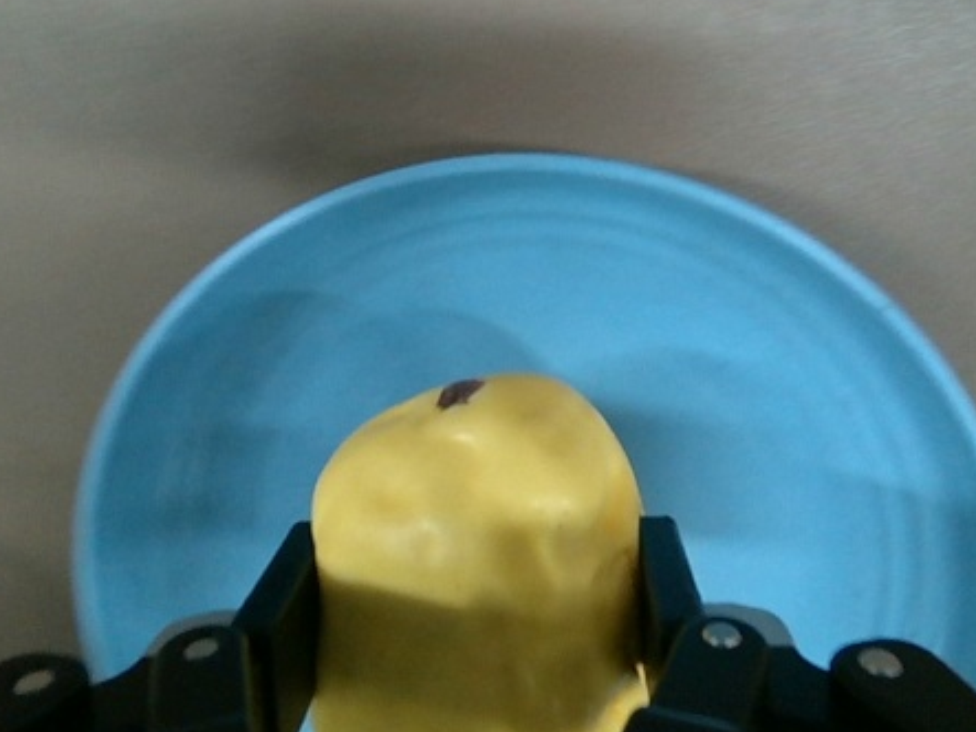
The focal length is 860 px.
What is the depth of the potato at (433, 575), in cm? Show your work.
True size ≈ 4.9 cm
Endpoints: (320, 575), (635, 575)
Size in pixels = 635 - 320 = 315 px
Distance = focal length × true size / size in pixels = 860 × 4.9 / 315 = 13.4 cm
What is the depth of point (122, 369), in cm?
20.1
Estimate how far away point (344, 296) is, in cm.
18.0
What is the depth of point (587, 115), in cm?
17.8
